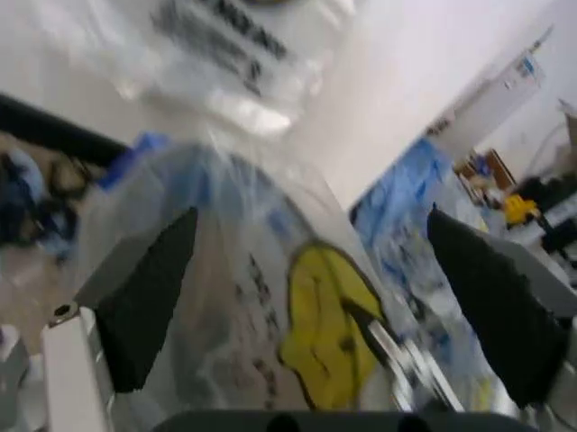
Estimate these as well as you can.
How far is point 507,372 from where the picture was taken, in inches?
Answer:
~3.5 in.
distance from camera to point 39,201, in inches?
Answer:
~15.2 in.
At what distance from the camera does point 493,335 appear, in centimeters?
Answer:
~9.4 cm.
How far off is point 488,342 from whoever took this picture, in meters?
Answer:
~0.097 m.
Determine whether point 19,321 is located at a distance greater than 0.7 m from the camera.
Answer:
No.
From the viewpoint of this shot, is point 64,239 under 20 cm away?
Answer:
No.
